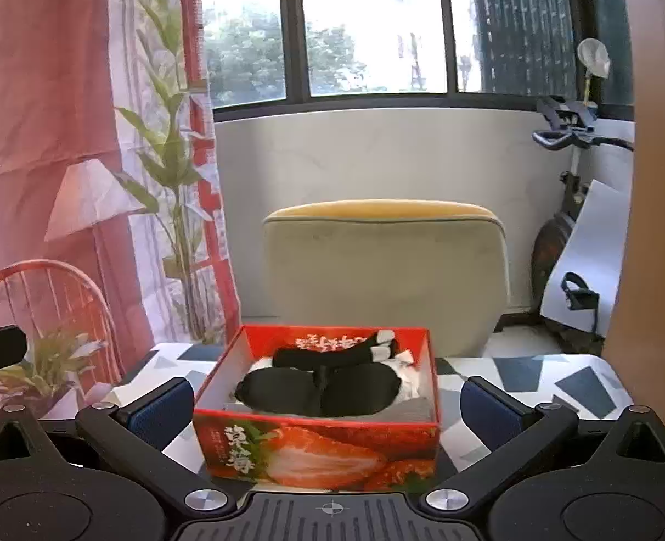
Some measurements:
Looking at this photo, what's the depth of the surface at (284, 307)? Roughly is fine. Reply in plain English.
The camera sees the surface at (284, 307) at a depth of 78 centimeters.

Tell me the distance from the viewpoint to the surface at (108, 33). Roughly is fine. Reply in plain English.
The distance between the lens and the surface at (108, 33) is 62 centimeters.

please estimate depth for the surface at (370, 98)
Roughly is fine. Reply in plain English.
The surface at (370, 98) is at a depth of 179 centimeters.

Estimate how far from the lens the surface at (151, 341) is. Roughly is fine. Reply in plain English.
The range from the camera to the surface at (151, 341) is 85 centimeters.

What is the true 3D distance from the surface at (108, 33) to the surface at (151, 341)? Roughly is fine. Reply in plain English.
From the surface at (108, 33) to the surface at (151, 341) it is 67 centimeters.

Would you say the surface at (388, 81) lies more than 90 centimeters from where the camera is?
Yep

